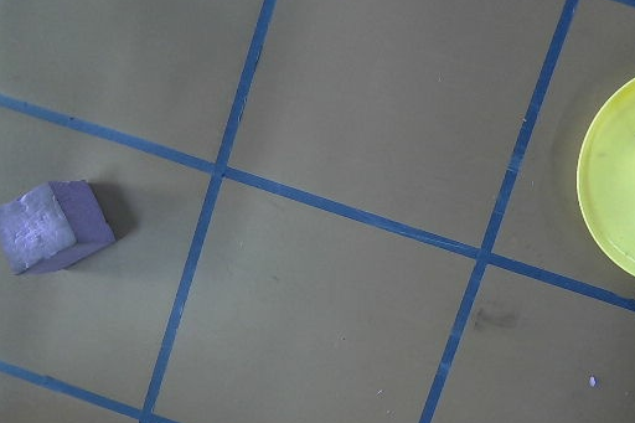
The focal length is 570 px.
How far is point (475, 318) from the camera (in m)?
0.51
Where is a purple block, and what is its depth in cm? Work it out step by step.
Location: (55, 226)
Edges: (31, 189), (69, 264)
Size in the image = sqrt((69 - 31)**2 + (264 - 189)**2) = 84 px
Physical size ~ 7.3 cm
Distance from the camera = focal length * physical size / size in the image = 570 * 7.3 / 84 = 49.5 cm
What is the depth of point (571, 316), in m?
0.51
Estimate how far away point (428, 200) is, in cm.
50.4
